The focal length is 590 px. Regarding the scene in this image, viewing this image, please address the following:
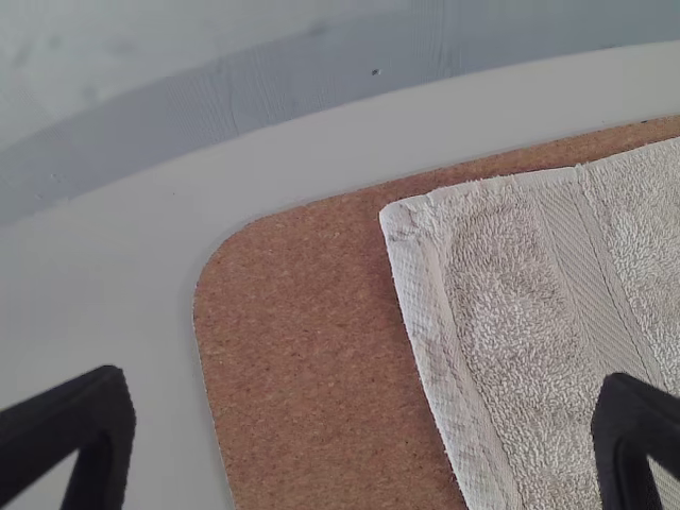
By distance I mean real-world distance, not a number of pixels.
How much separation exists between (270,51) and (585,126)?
15.74 inches

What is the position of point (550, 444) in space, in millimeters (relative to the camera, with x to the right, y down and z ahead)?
(67, 65, 195)

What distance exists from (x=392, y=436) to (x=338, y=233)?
83 millimetres

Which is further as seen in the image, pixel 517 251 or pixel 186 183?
pixel 186 183

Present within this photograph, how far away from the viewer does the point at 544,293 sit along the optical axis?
0.22 meters

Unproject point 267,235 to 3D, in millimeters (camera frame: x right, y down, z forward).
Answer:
(-40, -12, 236)

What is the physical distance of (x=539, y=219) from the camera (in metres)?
0.23

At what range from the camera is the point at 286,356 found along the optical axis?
21.6 cm

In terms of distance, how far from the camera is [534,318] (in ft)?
0.70

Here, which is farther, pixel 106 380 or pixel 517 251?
pixel 517 251

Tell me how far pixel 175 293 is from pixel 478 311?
0.12 metres

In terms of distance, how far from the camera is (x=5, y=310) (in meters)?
0.23

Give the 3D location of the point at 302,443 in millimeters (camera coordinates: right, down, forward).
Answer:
(-23, 64, 203)

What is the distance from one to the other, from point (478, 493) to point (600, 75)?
205 mm

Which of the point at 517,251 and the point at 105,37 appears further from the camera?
the point at 105,37

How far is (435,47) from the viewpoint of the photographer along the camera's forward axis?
0.60 metres

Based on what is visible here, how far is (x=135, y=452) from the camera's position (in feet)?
0.68

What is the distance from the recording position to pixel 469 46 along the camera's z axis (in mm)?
611

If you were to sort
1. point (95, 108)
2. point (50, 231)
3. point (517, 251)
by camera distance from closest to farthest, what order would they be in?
point (517, 251) < point (50, 231) < point (95, 108)

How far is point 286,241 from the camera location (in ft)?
0.77

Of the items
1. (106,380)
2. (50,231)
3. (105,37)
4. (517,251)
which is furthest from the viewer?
(105,37)

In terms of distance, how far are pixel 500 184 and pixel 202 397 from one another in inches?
5.77

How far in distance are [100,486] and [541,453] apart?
15.9 cm
